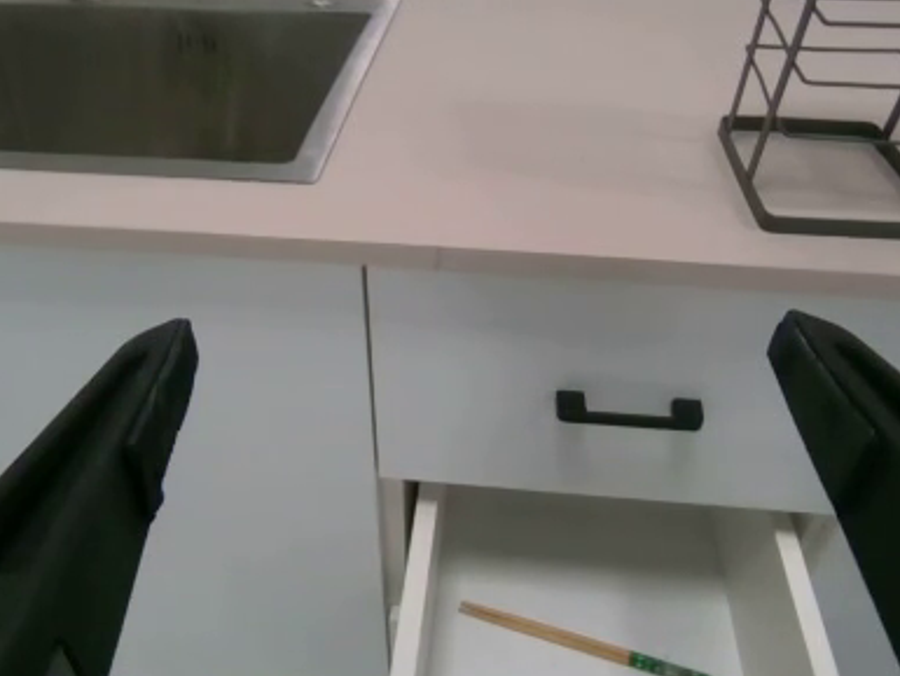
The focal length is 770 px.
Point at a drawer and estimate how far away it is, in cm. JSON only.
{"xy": [674, 578], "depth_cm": 74.4}
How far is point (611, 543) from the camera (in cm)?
77.1
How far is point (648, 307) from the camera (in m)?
0.482
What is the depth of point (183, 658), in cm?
84.0
